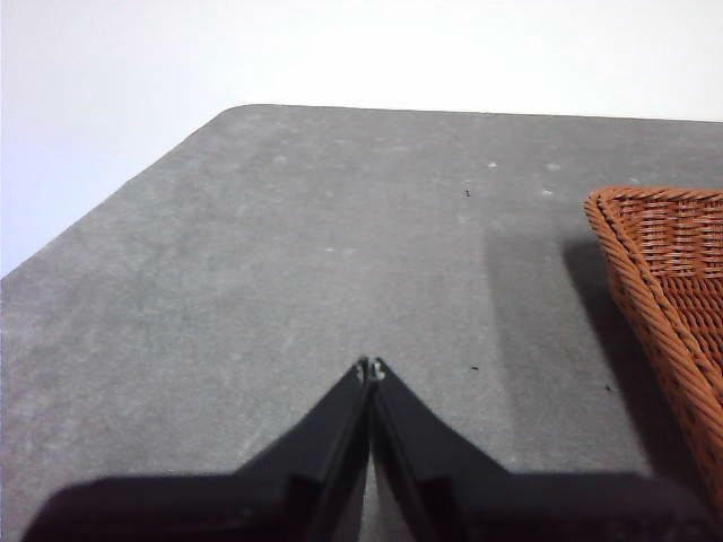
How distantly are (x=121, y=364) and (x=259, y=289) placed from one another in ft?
0.326

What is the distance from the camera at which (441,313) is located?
339 millimetres

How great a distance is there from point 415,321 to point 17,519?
22.6 cm

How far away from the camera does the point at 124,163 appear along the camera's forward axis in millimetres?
775

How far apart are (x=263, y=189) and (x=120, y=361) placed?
24.3cm

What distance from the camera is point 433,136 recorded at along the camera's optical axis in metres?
0.638

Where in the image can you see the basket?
(667, 283)

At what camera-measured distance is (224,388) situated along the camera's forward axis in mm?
281

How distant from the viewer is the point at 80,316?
33.2 cm

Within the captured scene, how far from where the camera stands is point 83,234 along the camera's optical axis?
0.423m

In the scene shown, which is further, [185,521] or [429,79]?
[429,79]

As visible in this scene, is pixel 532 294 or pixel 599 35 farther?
pixel 599 35

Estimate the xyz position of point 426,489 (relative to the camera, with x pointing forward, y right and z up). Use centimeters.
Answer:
(6.9, 0.8, -2.9)

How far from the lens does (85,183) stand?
79.3 cm

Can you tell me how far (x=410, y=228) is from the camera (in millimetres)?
435

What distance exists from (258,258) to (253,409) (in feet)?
0.497

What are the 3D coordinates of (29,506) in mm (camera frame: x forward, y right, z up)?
(223, -148, -102)

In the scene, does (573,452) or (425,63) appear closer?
(573,452)
